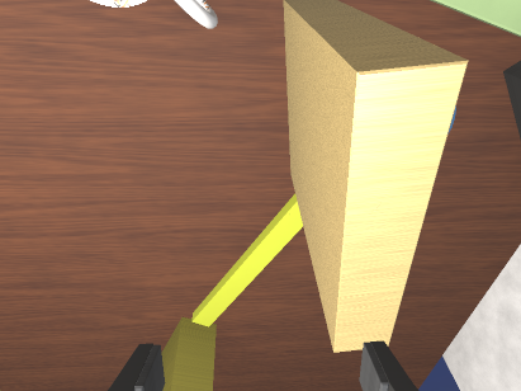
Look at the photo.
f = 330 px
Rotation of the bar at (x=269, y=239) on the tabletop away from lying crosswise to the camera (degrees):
57
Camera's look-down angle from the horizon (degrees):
54
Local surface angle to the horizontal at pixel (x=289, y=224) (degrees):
1
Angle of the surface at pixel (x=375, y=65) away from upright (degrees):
1
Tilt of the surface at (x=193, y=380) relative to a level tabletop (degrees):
90
